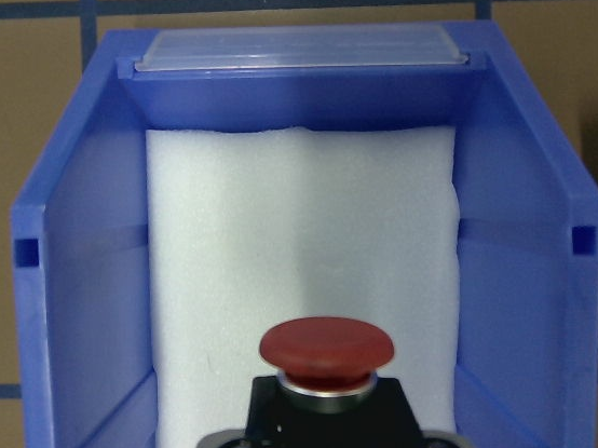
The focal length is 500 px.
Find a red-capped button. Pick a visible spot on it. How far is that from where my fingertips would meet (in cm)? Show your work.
Where the fingertips would meet: pixel (333, 407), depth ≈ 16.0 cm
Red-capped button: pixel (324, 354), depth ≈ 13.2 cm
Forward = object depth - fingertip depth = 13.2 - 16.0 = -2.8 cm
Right of the fingertips ≈ -0.5 cm
Down from the fingertips ≈ -2.4 cm
Straight-line distance = √(forward² + right² + down²) = √((-2.8)² + (-0.5)² + (-2.4)²) = 3.7 cm
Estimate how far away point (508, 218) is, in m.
0.213
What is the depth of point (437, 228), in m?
0.276
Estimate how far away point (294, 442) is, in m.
0.116
